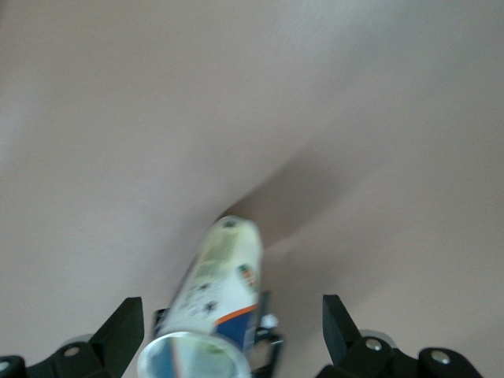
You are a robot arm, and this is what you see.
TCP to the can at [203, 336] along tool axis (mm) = 31
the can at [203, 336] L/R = left
